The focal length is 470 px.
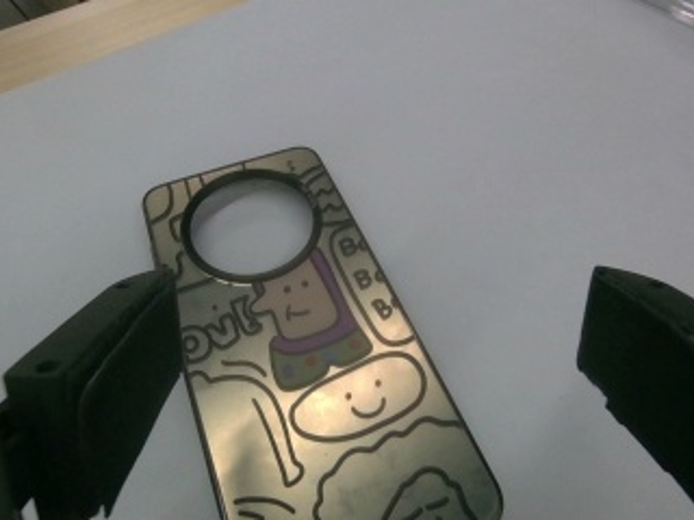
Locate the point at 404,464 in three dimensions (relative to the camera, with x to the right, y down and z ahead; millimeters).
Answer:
(17, 62, 143)

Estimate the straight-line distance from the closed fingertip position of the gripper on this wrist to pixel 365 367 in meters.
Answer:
0.05

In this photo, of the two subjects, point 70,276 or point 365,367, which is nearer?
point 365,367

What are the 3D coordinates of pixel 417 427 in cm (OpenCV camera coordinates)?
(2.2, 5.3, 15.0)

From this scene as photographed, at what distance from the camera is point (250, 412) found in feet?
0.49

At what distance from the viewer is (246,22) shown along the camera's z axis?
11.06 inches

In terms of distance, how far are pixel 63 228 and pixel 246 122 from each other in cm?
9.8

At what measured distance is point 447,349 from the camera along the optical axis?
6.95 inches

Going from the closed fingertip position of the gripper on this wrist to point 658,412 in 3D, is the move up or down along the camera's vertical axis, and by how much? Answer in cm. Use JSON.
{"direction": "down", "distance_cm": 1.8}

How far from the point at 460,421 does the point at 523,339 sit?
4.7 centimetres

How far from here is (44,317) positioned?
0.18 metres

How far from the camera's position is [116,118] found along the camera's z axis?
0.23 metres

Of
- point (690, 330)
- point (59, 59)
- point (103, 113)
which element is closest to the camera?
point (690, 330)

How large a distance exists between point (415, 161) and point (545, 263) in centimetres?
7.5

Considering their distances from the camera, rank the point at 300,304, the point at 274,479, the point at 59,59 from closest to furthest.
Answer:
the point at 274,479 → the point at 300,304 → the point at 59,59

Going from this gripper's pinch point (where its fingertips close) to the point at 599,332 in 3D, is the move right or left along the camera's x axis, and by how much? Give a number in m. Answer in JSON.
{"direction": "right", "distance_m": 0.043}

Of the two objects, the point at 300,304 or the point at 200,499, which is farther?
the point at 300,304

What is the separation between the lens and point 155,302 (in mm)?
85

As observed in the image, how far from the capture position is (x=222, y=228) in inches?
7.94

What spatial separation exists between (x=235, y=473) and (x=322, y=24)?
25.2cm

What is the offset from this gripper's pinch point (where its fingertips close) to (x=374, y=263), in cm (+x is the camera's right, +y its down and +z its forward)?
(0.4, -0.6, 6.8)

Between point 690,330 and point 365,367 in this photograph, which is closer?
point 690,330

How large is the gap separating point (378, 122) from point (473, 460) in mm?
164

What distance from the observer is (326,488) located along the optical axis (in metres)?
0.14

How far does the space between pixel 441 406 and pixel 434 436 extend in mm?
10

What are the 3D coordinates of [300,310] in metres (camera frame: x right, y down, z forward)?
(-0.017, 0.018, 0.169)

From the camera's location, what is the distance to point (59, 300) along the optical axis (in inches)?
7.10
